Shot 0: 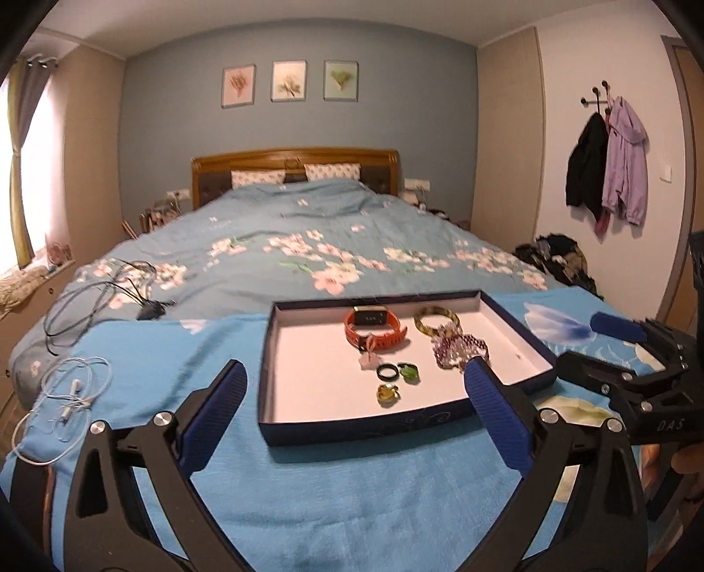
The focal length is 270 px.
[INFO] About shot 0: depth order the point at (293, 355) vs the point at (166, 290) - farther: The point at (166, 290).
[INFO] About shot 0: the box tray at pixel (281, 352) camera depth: 11.3 inches.
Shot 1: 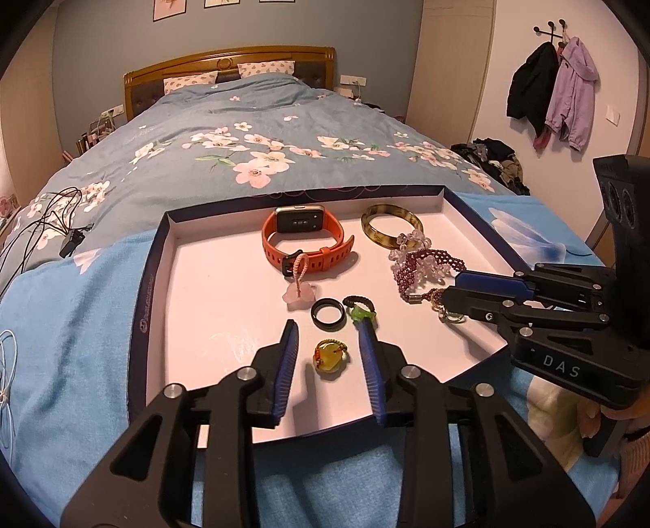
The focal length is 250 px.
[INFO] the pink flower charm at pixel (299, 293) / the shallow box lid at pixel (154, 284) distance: 4.2 inches.
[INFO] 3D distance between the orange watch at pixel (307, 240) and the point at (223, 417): 6.7 inches.
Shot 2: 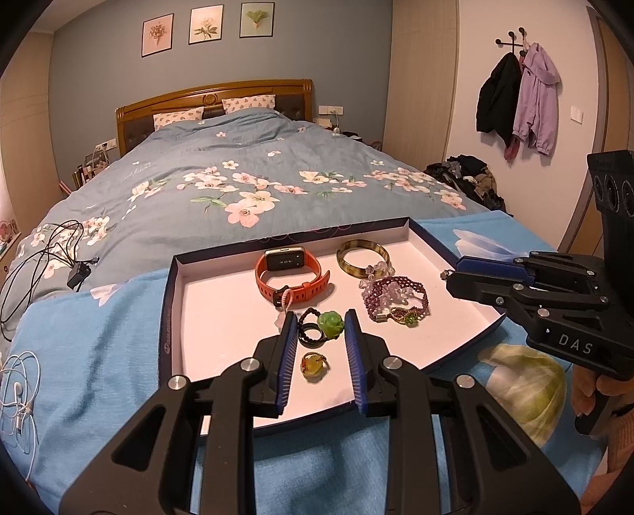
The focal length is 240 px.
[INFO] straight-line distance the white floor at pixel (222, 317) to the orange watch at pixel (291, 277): 3.3 inches.
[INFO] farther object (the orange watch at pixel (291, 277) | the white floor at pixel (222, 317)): The orange watch.
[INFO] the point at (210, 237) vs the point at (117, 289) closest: The point at (117, 289).
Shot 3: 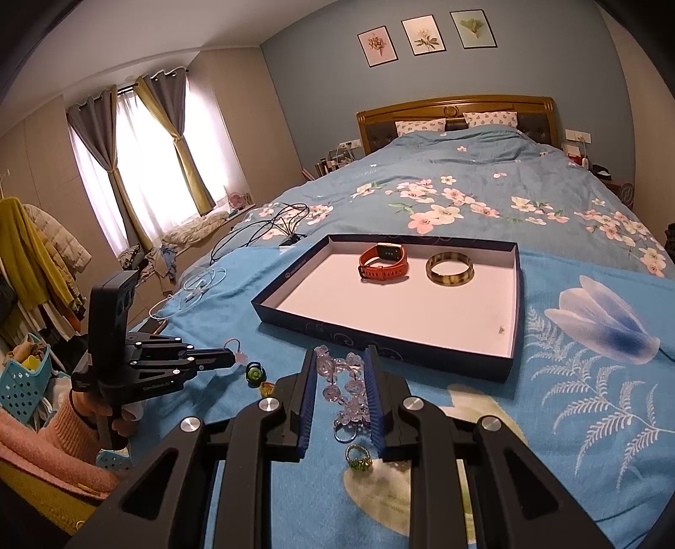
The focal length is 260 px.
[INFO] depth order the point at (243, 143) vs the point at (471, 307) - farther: The point at (243, 143).
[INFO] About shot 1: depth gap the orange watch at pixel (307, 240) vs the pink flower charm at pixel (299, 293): 2.2 inches.
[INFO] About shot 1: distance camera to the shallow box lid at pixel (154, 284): 5.8 inches.
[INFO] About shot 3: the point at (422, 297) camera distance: 11.2 inches.
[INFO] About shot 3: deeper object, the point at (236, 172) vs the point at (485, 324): The point at (236, 172).
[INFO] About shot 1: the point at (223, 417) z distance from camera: 2.3 inches.
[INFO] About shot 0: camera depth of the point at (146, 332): 11.2 inches.
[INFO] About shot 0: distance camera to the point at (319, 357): 11.1 inches.
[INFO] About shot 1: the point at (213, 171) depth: 15.7 inches.
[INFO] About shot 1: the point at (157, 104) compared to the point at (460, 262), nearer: The point at (460, 262).
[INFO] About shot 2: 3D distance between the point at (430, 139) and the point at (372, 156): 47.5 inches.
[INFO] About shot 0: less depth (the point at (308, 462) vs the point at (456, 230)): The point at (308, 462).
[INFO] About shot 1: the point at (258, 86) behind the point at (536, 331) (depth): 49.9 inches.
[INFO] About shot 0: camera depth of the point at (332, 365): 10.7 inches.
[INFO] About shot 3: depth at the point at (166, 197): 79.0 inches.
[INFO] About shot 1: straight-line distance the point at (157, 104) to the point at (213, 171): 61.9 inches.
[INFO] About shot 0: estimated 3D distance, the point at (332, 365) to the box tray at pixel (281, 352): 2.4 inches.
